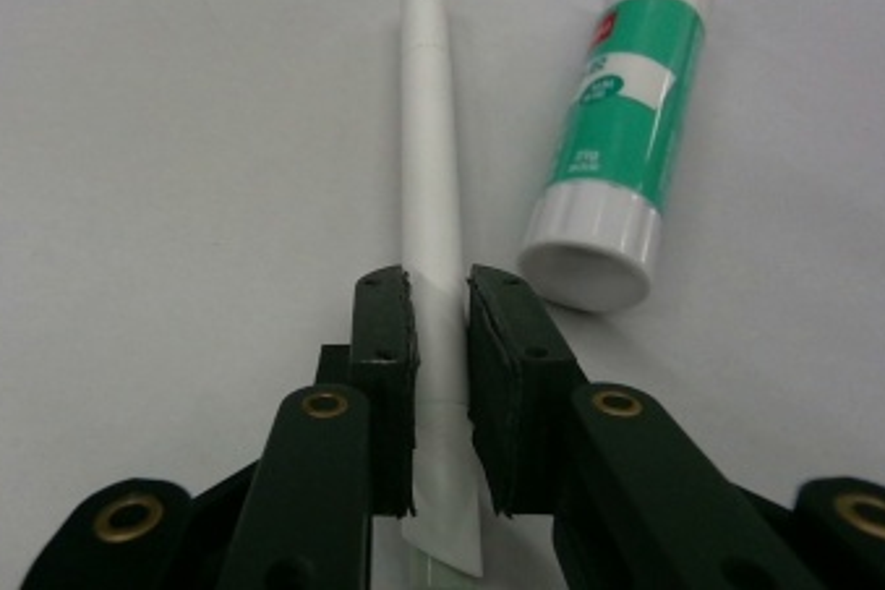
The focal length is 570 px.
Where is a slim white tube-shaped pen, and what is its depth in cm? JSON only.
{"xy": [439, 531], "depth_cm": 7.8}
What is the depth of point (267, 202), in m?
0.138
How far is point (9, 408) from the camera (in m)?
0.116
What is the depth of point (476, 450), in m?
0.085
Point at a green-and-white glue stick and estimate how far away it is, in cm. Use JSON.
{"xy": [593, 231], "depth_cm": 10.2}
